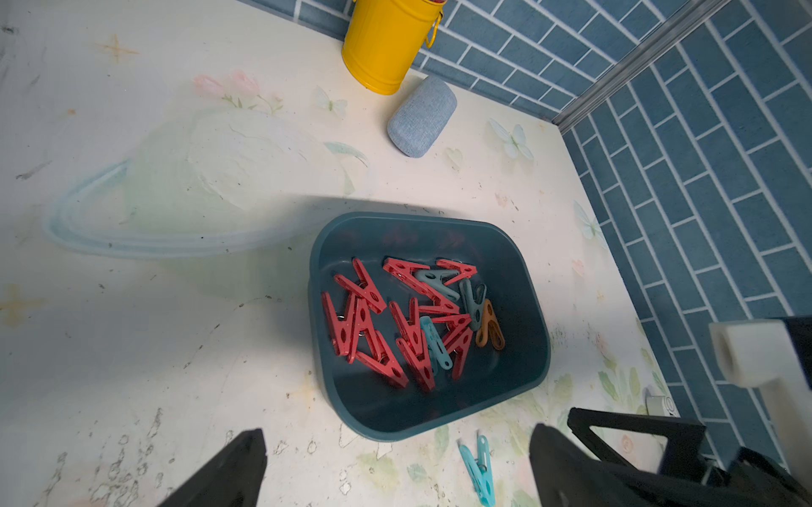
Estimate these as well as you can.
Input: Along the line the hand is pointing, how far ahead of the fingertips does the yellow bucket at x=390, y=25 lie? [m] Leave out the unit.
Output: 0.343
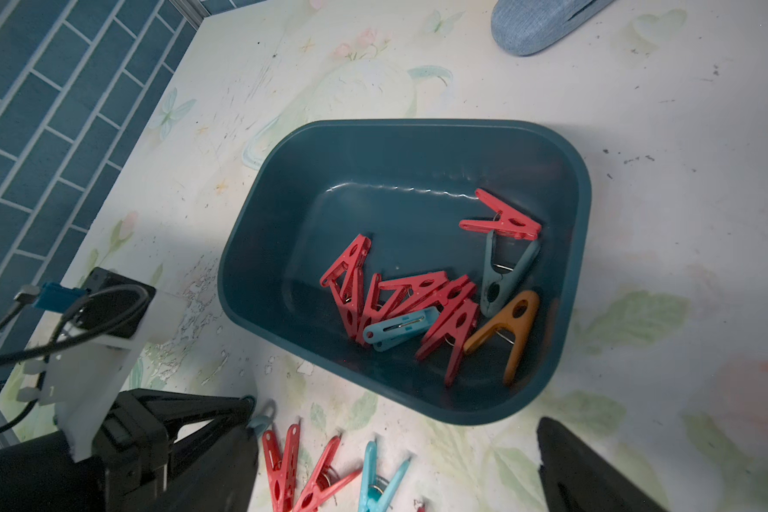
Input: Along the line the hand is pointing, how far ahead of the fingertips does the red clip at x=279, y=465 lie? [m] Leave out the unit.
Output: 0.078
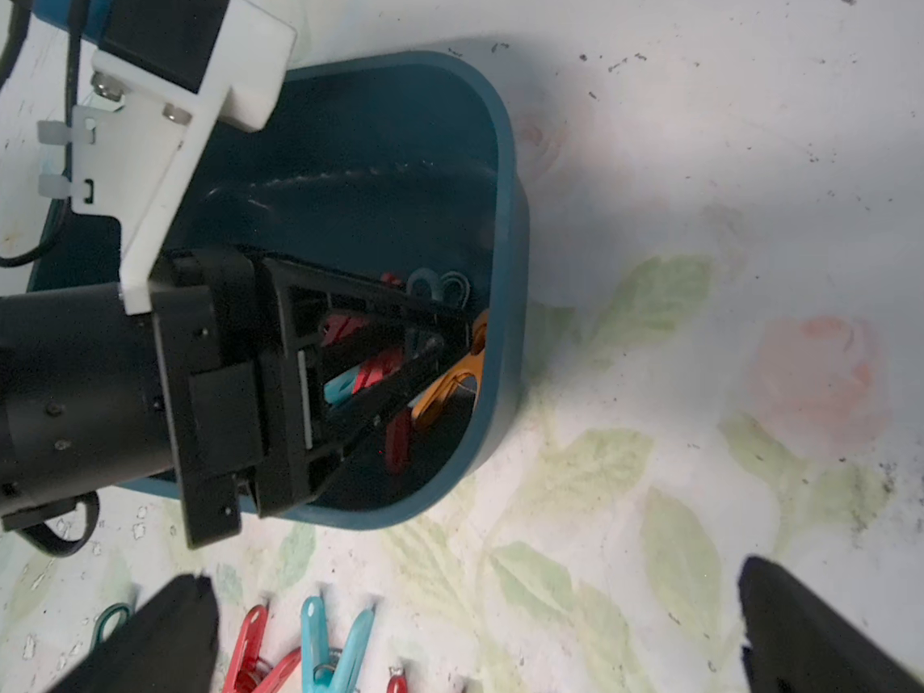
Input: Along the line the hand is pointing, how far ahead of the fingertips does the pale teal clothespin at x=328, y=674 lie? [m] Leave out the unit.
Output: 0.074
